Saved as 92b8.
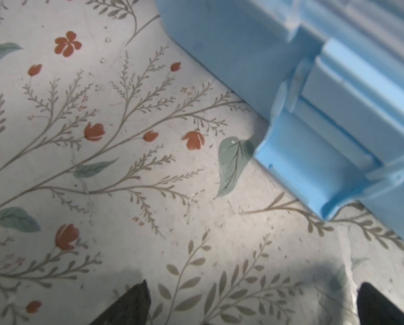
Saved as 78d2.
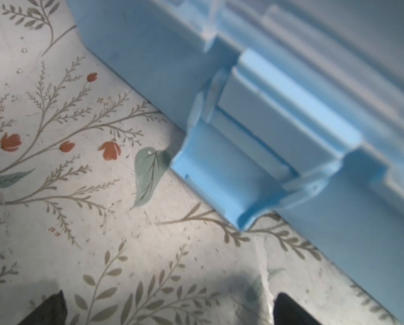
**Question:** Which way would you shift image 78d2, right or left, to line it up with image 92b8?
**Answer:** Right

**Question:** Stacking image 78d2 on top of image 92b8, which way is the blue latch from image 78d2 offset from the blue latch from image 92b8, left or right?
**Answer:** Left

